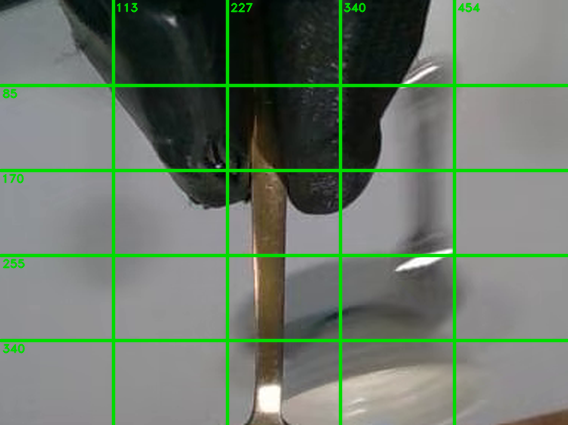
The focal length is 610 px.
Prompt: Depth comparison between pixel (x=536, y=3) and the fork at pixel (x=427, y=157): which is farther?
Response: fork at pixel (x=427, y=157)

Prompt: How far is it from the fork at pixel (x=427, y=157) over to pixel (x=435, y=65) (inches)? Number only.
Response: 2.2

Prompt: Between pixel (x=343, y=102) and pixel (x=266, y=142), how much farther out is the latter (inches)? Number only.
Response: 0.9

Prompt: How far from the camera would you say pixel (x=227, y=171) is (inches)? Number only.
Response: 3.2

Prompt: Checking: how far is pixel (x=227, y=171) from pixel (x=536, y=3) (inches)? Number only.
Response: 7.6

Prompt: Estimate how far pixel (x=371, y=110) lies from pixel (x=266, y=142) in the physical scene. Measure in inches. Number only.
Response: 0.9

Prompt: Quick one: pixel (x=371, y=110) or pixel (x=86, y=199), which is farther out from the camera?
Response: pixel (x=86, y=199)

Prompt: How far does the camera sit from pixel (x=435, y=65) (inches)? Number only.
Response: 9.6

